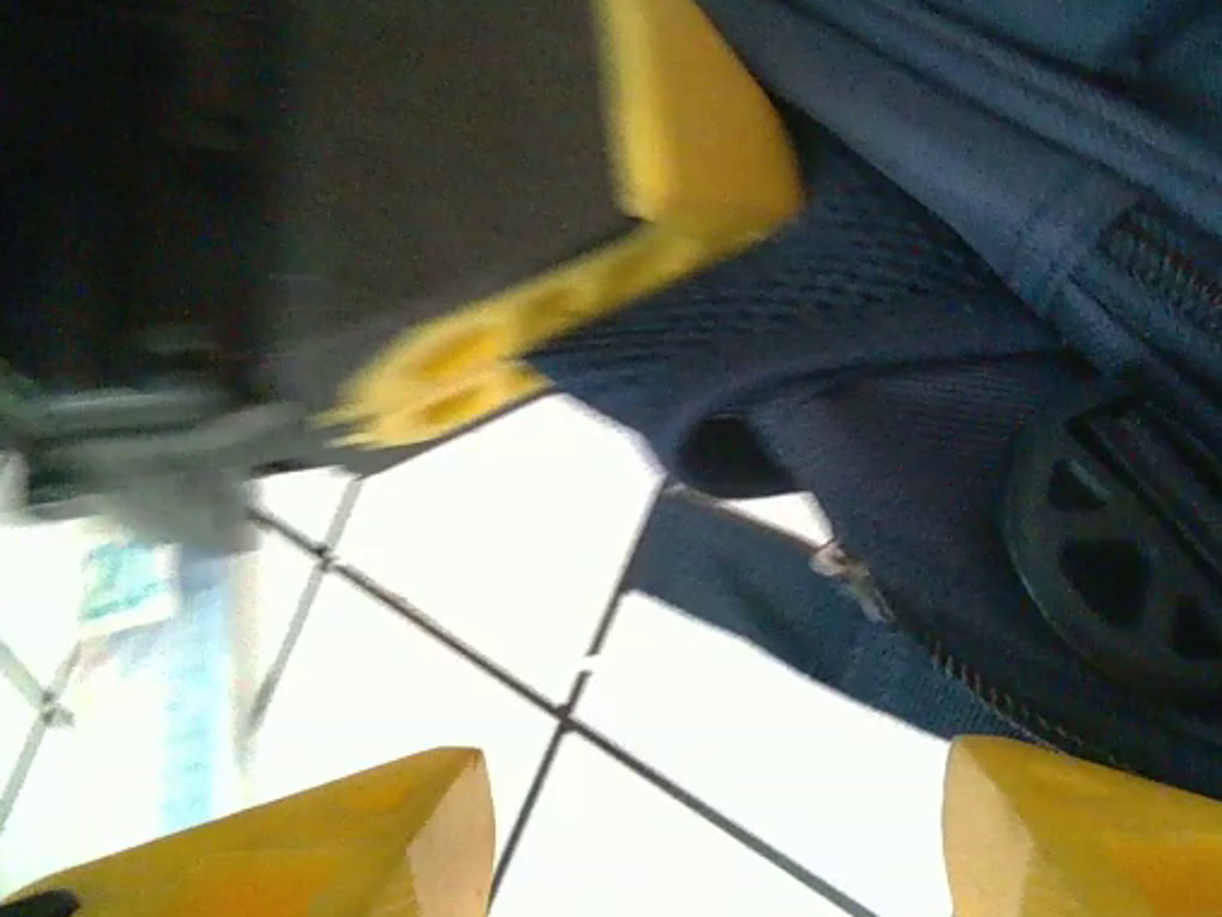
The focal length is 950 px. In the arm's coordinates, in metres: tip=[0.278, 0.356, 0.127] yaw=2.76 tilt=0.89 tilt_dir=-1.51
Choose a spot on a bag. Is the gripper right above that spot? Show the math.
Bag: at (1095, 342)
Spot straight below the gripper: (975, 768)
Gap right in the picture ≈ 0.039 m
Gap up in the picture ≈ 0.049 m
Picture right, in the arm's axes = (cos(yaw), sin(yaw)) = (cos(2.76), sin(2.76)) = (-0.928, 0.372)
Picture up, in the arm's axes = (-sin(yaw), cos(yaw)) = (-0.372, -0.928)
Move = gap right × picture right + gap up × picture up = 0.039 × (-0.928, 0.372) + 0.049 × (-0.372, -0.928) = (-0.054, -0.031) m
New position = tip + move = (0.278, 0.356) + (-0.054, -0.031) = (0.224, 0.325) m
Length of the move = √((-0.054)² + (-0.031)²) = 0.062 m
Lined up (within 0.02 m)? 0.062 ≥ 0.02, so no
